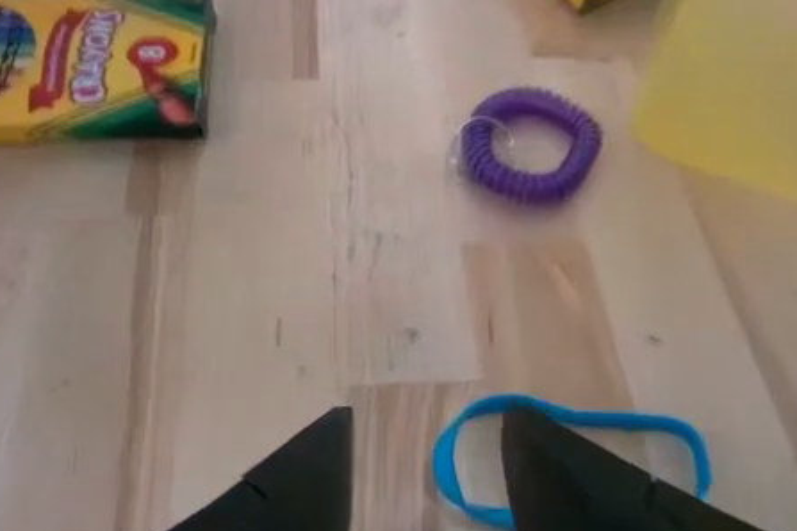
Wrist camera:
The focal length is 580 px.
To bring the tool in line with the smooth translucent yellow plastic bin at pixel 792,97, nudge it right.
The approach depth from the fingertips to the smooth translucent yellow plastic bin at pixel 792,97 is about 9 cm.
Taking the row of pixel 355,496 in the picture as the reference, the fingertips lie above it.
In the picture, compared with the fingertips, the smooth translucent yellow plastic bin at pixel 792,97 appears higher.
